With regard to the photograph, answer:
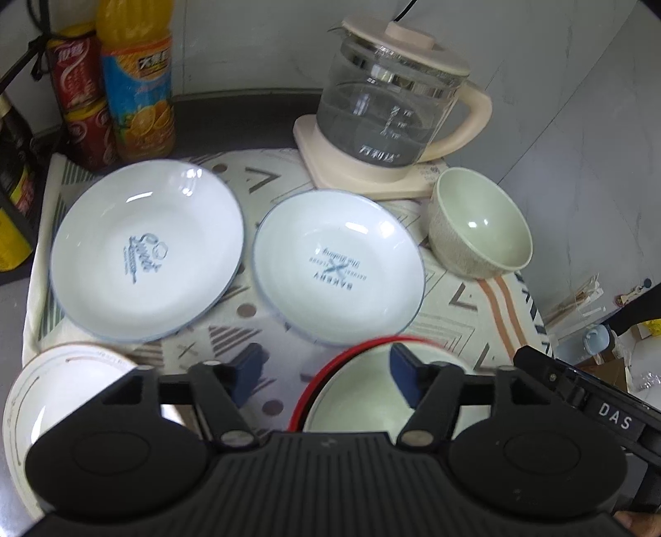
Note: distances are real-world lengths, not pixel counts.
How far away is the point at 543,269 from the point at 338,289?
88.3 cm

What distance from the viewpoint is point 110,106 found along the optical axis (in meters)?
0.24

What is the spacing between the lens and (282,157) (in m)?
0.37

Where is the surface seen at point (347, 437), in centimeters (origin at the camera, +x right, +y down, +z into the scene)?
(0.4, 3.5, 6.0)

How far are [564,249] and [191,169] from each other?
1.00m

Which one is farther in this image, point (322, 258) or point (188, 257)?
point (322, 258)

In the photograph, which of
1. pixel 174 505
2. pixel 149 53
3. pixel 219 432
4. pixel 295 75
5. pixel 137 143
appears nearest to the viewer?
pixel 174 505

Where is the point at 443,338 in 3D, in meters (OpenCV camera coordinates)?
(0.126, 0.068, 0.315)

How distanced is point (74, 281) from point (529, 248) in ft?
1.66

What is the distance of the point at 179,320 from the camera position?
23.9cm

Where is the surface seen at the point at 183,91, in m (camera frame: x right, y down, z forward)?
(-0.197, -0.254, 0.335)

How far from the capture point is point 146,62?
0.678ft

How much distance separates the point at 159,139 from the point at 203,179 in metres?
0.10

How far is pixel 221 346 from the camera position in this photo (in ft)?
0.83

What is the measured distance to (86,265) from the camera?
24.2cm

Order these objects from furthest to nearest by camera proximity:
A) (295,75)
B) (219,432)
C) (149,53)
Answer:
(295,75), (149,53), (219,432)

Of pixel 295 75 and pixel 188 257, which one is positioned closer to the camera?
pixel 188 257

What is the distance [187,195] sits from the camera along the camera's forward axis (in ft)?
0.97

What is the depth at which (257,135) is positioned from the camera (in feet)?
1.25

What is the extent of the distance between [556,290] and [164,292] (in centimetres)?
105.2

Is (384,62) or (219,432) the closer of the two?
(219,432)

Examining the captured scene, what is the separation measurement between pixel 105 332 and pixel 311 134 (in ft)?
1.10

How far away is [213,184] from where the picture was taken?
29.1 cm
